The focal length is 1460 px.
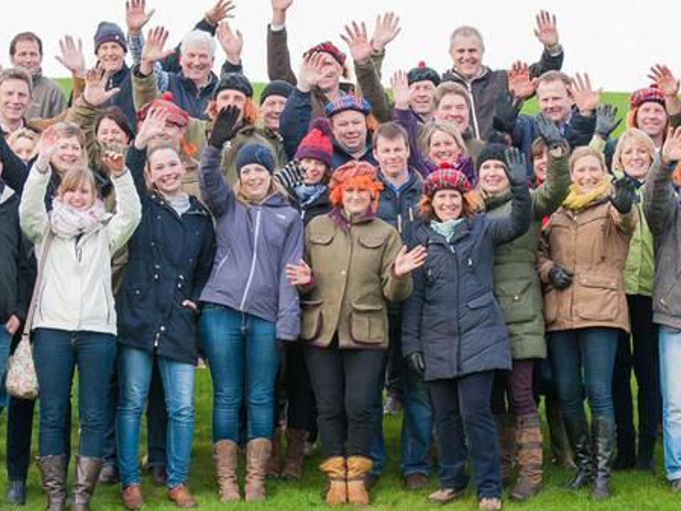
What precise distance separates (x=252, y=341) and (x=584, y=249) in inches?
90.2

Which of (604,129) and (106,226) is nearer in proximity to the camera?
(106,226)

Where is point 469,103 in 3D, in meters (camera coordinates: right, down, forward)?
(1.02, -1.21, 11.74)

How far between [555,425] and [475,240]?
6.18 ft

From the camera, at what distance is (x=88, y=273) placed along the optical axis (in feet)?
29.7

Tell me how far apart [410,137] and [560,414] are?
2.28 meters

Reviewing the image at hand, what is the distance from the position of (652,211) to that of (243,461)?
3466 mm

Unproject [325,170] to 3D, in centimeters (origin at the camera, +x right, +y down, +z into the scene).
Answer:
(-10, -57, 985)

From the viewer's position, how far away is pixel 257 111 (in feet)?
35.3

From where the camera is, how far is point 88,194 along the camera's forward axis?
29.6ft

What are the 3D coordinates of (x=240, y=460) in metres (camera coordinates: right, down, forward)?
(-0.74, 1.52, 10.83)

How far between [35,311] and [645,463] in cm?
446

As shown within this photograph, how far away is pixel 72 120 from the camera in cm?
971

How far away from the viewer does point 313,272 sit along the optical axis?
31.7 ft

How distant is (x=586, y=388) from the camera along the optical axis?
1001cm

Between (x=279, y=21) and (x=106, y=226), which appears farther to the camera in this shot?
(x=279, y=21)

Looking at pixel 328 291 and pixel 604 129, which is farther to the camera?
pixel 604 129

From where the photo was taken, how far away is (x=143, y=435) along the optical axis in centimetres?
1131

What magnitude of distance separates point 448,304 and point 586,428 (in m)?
1.40

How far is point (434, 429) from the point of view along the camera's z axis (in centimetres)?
1007

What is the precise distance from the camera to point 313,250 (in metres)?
9.66
